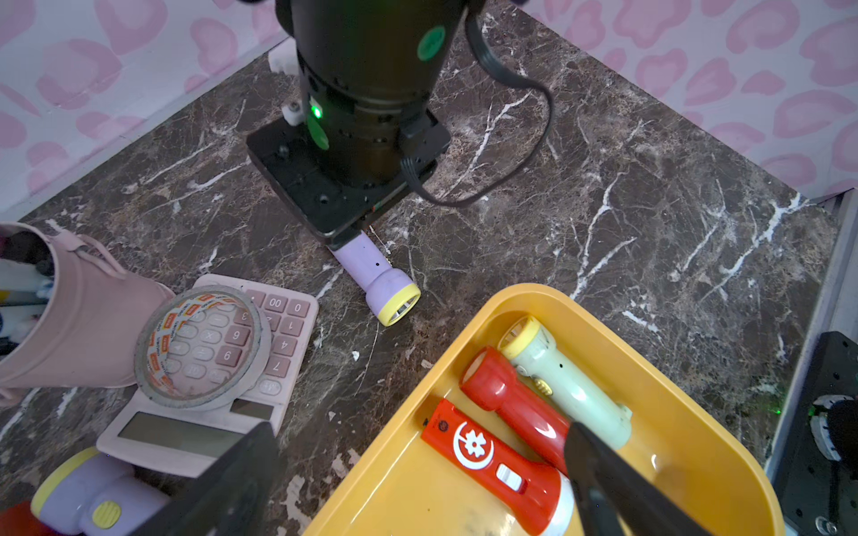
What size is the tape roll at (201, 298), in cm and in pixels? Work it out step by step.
True size ≈ 9.4 cm
Edge pixels: (166, 303), (235, 398)
Size in pixels = √((235 - 166)² + (398 - 303)²) = 117 px
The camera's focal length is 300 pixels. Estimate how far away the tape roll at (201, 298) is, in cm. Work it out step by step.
Depth = focal length · true size / size in pixels = 300 · 9.4 / 117 = 24.1 cm
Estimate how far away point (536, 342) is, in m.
0.253
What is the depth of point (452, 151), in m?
0.367
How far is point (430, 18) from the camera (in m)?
0.088
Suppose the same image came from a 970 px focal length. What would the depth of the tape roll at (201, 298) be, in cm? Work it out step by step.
Depth = focal length · true size / size in pixels = 970 · 9.4 / 117 = 77.9 cm
